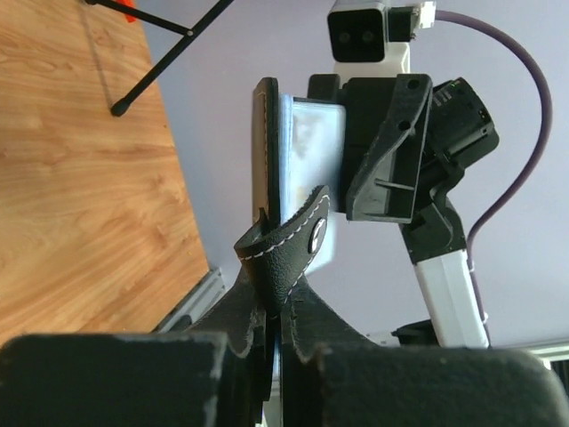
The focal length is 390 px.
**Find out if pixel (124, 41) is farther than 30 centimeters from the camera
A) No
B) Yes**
B

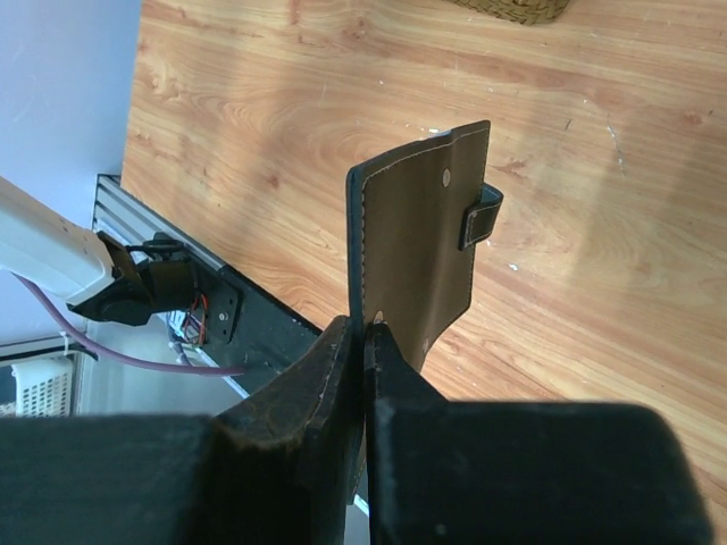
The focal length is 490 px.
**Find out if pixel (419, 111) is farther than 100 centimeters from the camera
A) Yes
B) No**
B

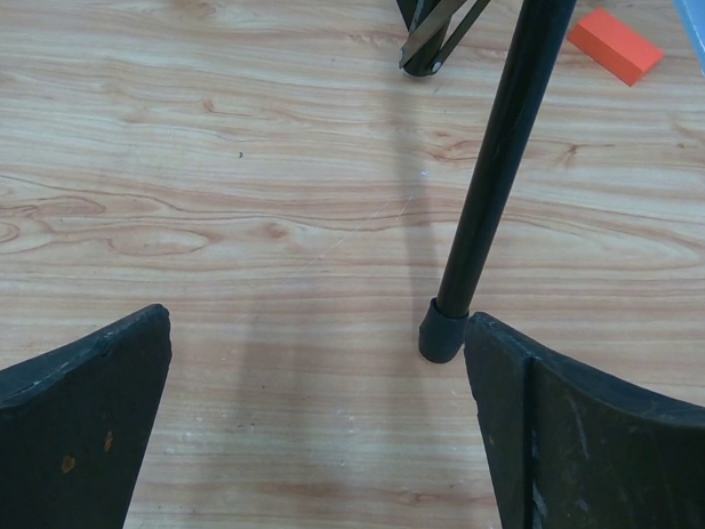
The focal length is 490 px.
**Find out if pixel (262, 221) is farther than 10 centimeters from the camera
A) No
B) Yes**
B

